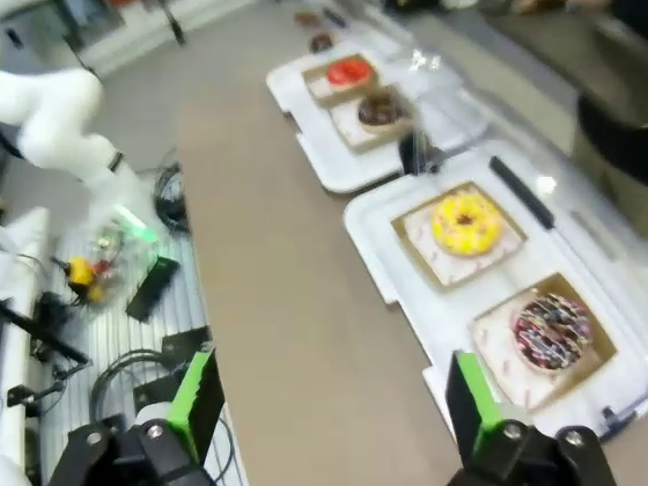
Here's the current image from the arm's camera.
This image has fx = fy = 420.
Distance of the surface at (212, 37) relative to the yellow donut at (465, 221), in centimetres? Around 354.0 centimetres, point to point.
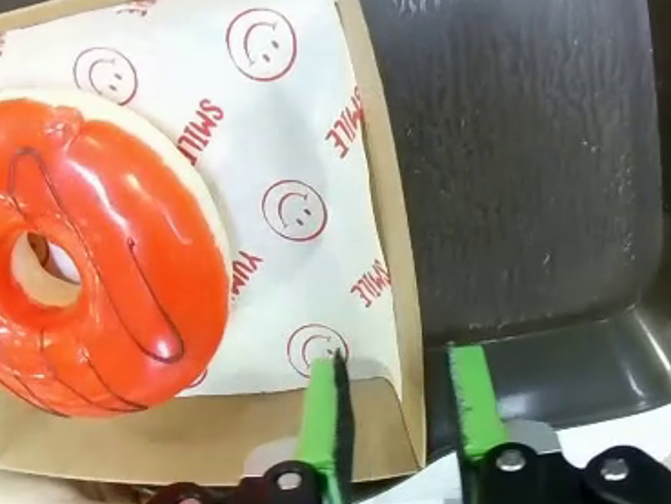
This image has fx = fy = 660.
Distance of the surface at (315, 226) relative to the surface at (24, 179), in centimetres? Around 7.1 centimetres, point to point.
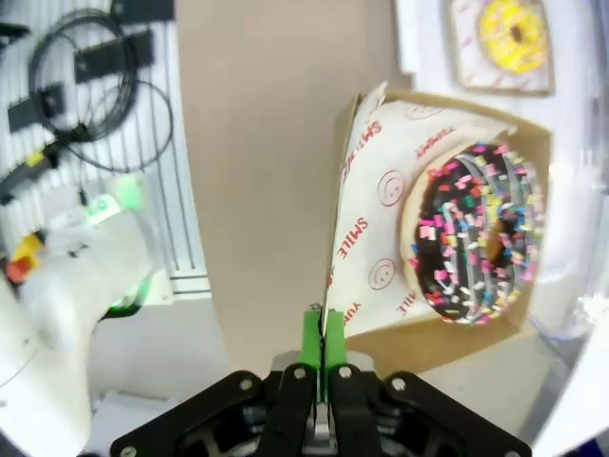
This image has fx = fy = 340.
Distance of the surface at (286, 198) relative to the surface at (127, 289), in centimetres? Around 30.3 centimetres, point to point.
